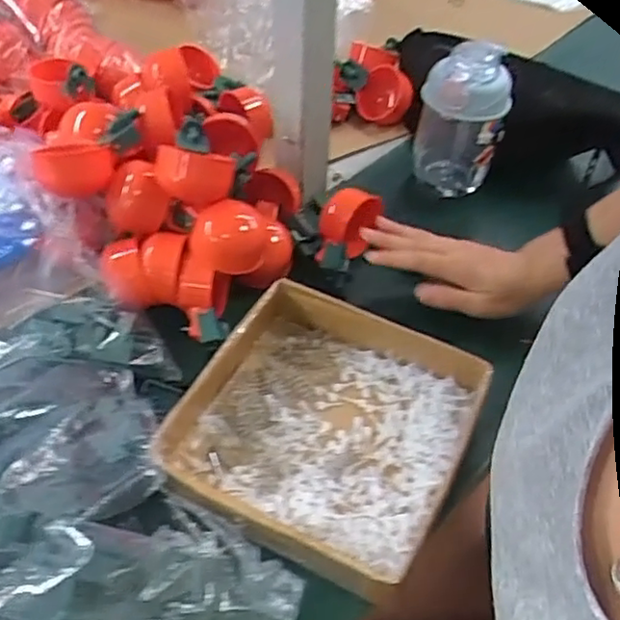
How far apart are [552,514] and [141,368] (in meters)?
0.328

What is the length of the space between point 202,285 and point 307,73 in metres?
0.214

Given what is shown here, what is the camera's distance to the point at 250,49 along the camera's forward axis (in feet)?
2.739

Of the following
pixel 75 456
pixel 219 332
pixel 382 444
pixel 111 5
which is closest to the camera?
pixel 75 456

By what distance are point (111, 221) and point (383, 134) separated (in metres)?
0.356

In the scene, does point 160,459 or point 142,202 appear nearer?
point 160,459

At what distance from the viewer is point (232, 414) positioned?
0.496m

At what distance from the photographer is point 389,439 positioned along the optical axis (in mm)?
492

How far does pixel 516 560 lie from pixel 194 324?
0.313 m

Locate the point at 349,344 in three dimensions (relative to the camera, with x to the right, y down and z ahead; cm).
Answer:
(3.3, 2.8, 54.3)

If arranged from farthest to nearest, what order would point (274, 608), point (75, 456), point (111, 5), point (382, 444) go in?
point (111, 5) > point (382, 444) > point (75, 456) > point (274, 608)

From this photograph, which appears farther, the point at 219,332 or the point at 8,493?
the point at 219,332

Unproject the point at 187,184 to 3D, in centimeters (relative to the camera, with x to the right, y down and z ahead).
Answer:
(-9.6, -9.9, 52.0)

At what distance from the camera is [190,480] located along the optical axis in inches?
16.83

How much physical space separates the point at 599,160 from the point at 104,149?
1.745 feet

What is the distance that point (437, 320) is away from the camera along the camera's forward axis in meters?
0.571

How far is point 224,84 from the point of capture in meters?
0.798

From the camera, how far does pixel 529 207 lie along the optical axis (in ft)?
2.345

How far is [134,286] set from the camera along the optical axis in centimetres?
55.2

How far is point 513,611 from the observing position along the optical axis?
319 mm

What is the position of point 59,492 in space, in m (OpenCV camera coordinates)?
(-0.151, 0.110, 0.399)

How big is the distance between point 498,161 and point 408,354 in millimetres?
269
